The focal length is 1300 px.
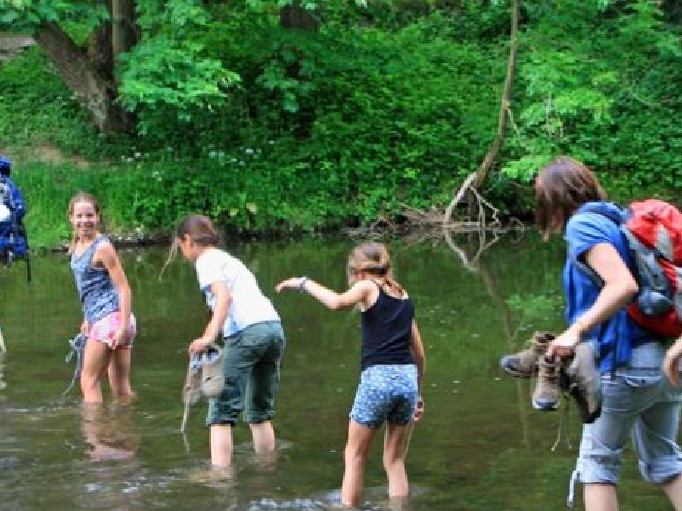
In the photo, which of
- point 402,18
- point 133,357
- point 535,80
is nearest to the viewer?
point 133,357

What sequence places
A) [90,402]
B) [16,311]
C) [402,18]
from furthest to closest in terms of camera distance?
[402,18] > [16,311] > [90,402]

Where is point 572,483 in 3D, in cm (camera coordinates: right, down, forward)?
(99, 97, 553)

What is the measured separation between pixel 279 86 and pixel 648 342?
676 inches

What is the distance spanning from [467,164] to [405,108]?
75.3 inches

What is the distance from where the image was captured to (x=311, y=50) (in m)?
22.4

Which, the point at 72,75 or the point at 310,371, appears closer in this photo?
the point at 310,371

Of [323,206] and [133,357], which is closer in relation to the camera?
[133,357]

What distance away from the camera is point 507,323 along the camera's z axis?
41.4 ft

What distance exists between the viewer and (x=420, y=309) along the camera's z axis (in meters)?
13.6

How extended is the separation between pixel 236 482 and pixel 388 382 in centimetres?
134

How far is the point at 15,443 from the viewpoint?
327 inches

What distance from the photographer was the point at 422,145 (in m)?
23.5

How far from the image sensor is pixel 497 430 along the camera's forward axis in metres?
8.32

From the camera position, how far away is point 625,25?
22.4 meters

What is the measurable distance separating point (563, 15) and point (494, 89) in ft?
14.5

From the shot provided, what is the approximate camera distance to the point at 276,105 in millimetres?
23913

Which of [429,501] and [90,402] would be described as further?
[90,402]

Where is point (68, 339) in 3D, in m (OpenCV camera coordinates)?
(-2.55, 0.79, 12.31)

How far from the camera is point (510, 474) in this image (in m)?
7.29

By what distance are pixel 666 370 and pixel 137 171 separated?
57.3 feet

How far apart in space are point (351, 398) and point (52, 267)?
968 centimetres

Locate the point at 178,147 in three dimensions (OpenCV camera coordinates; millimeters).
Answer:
(-2860, -1900, 23077)
